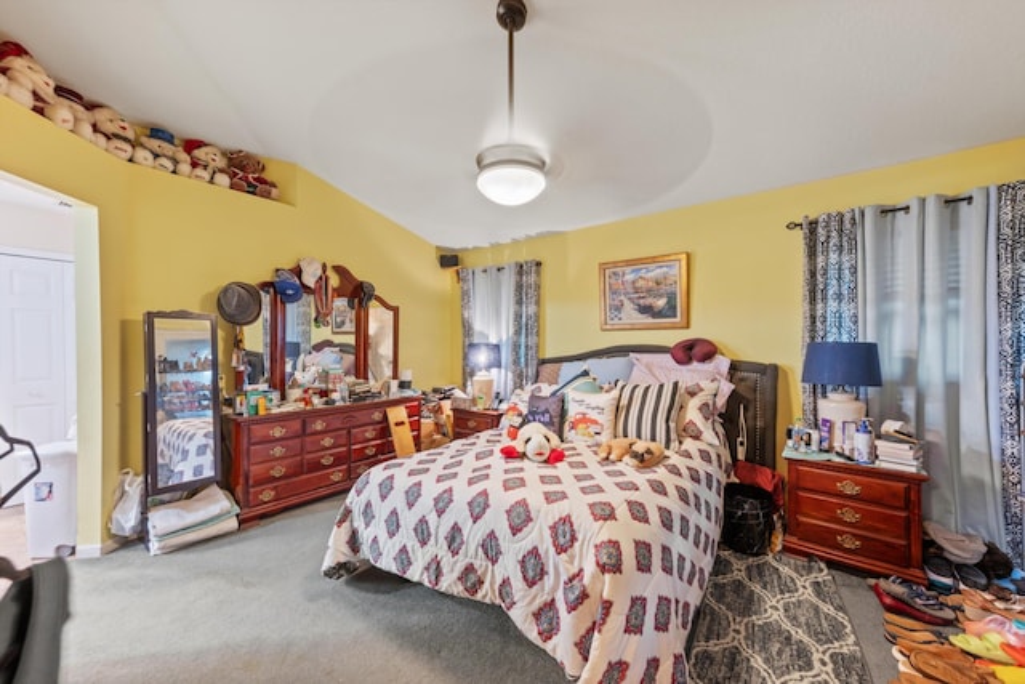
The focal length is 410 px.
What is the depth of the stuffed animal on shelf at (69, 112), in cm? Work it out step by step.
Edge pixels: (44, 107), (94, 131)
Physical span ≈ 32.4 cm
Span in pixels = √((94 − 44)² + (131 − 107)²) = 55 px
Distance from the camera = focal length × physical span / span in pixels = 410 × 32.4 / 55 = 241.5 cm
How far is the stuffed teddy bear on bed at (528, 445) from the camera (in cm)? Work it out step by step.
Edge pixels: (501, 446), (565, 455)
Physical span ≈ 36.6 cm
Span in pixels = √((565 − 501)² + (455 − 446)²) = 65 px
Distance from the camera = focal length × physical span / span in pixels = 410 × 36.6 / 65 = 230.9 cm
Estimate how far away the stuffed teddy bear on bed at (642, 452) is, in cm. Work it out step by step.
Edge pixels: (625, 456), (666, 455)
Physical span ≈ 22.1 cm
Span in pixels = √((666 − 625)² + (456 − 455)²) = 41 px
Distance from the camera = focal length × physical span / span in pixels = 410 × 22.1 / 41 = 221.0 cm
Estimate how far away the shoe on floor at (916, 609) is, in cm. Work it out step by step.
Edge pixels: (871, 589), (954, 622)
Physical span ≈ 42.6 cm
Span in pixels = √((954 − 871)² + (622 − 589)²) = 89 px
Distance from the camera = focal length × physical span / span in pixels = 410 × 42.6 / 89 = 196.2 cm
